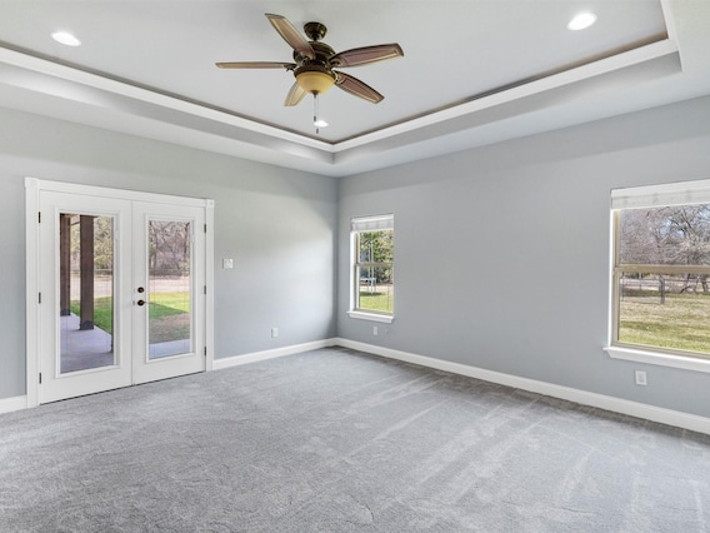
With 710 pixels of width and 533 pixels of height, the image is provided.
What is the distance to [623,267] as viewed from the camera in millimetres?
3533

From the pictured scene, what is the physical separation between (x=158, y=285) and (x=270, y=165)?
2138mm

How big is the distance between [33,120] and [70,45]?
1.15m

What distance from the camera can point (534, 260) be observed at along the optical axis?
13.3ft

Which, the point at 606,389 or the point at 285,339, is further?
the point at 285,339

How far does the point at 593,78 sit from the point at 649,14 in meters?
0.71

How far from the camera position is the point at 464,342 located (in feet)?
15.3

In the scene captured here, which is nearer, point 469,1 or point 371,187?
point 469,1

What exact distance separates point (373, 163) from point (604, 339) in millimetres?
3433

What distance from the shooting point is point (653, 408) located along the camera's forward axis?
10.7 ft

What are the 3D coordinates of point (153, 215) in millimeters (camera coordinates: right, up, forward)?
(-2258, 568, 4500)

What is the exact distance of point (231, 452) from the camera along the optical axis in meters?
2.88

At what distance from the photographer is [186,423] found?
3380 millimetres

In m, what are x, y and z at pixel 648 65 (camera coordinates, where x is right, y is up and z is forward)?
(2.20, 1.51, 2.85)

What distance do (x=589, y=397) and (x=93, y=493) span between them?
3986 millimetres

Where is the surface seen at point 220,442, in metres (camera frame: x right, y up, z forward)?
(-1.02, -1.34, 3.03)

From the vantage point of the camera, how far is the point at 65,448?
9.68ft

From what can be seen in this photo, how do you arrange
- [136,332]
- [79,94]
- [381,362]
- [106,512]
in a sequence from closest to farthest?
[106,512] < [79,94] < [136,332] < [381,362]

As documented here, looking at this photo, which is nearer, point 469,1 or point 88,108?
point 469,1

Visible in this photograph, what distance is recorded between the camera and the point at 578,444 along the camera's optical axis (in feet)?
9.46

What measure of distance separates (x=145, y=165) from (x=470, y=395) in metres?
4.27

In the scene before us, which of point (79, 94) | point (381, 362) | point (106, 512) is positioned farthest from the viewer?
point (381, 362)

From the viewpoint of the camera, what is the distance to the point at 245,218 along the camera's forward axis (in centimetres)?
524
